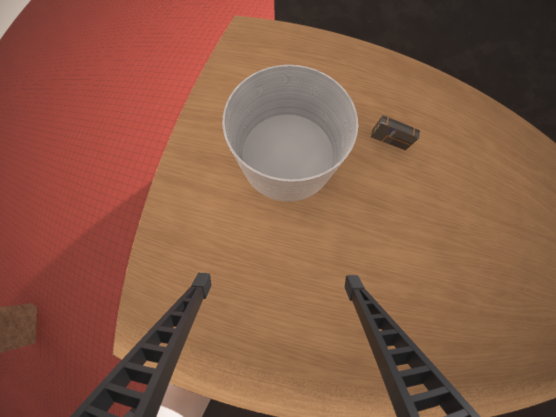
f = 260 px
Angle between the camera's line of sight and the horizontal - 80 degrees
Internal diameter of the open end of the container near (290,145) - 11.8 centimeters
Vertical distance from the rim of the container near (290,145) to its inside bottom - 9.3 centimeters
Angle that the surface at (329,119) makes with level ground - 88 degrees
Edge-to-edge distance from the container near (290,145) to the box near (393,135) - 5.4 centimeters
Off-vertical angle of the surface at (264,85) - 2 degrees
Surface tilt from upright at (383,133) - 0 degrees
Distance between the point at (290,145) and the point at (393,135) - 13.1 centimeters
